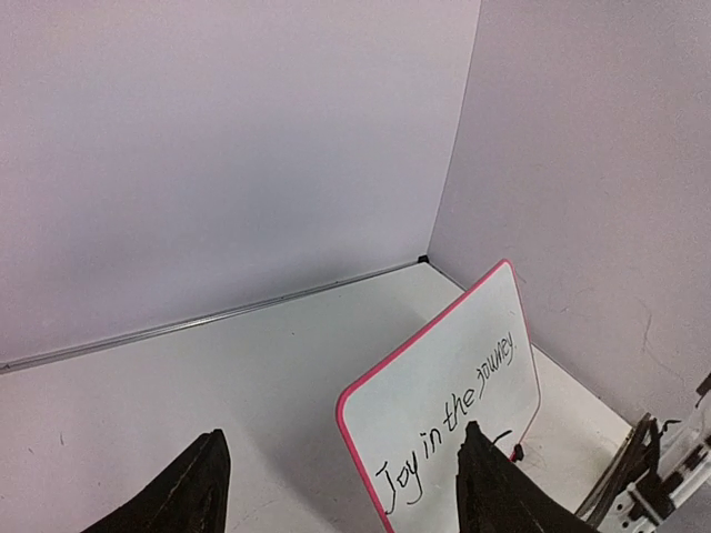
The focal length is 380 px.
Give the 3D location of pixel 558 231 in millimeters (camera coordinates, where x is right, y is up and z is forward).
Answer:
(468, 62, 745)

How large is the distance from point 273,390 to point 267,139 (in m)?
0.460

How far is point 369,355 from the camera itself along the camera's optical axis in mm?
727

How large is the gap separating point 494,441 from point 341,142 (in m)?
0.635

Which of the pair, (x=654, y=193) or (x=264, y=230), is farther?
(x=264, y=230)

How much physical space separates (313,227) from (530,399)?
576 mm

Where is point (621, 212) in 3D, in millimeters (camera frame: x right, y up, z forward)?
(545, 93, 609)

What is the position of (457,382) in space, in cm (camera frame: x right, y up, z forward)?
(13.9, -15.4, 44.4)

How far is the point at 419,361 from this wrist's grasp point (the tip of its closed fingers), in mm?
323

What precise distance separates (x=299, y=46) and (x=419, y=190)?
49.9 centimetres

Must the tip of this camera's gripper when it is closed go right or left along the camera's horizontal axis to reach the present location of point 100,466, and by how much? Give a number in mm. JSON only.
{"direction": "left", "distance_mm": 371}

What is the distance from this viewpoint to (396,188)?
3.025ft

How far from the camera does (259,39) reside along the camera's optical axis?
57.1cm

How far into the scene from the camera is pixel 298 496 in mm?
461

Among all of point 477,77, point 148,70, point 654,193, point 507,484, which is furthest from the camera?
point 477,77

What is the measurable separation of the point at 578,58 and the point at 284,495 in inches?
37.39

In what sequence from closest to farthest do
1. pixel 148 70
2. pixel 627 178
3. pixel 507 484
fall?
1. pixel 507 484
2. pixel 148 70
3. pixel 627 178

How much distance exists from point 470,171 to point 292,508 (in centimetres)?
84.7

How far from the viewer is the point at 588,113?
62.3cm

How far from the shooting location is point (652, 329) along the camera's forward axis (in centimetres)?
57.7

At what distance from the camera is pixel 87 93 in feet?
1.529

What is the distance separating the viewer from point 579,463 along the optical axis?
530mm

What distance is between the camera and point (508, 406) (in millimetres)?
528

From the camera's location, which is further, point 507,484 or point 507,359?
point 507,359

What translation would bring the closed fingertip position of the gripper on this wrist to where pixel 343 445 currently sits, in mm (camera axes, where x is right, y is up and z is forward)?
(-4, -241, 454)

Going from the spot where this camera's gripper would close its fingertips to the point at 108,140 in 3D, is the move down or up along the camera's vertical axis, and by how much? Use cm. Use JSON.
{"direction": "up", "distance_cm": 25.0}
